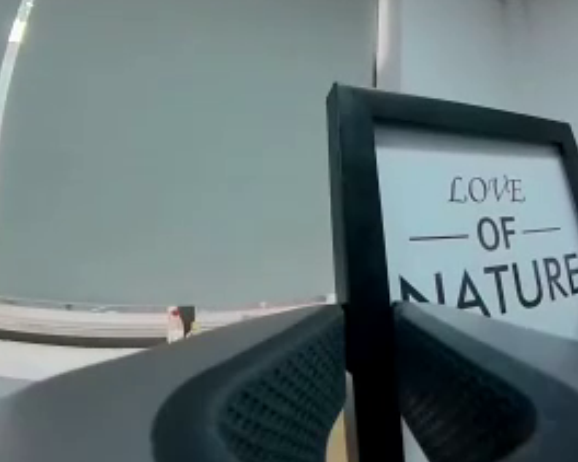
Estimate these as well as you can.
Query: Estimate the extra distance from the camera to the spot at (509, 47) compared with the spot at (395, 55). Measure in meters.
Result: approximately 0.29 meters
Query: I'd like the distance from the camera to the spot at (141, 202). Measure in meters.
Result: approximately 1.63 meters
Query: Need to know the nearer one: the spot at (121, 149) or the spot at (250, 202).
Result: the spot at (121, 149)
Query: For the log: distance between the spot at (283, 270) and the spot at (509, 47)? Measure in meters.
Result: approximately 2.50 meters
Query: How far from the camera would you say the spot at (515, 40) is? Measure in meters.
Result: approximately 2.00 meters
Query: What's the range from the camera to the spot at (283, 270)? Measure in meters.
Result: approximately 1.91 meters
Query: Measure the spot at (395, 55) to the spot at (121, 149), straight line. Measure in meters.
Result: approximately 1.62 meters
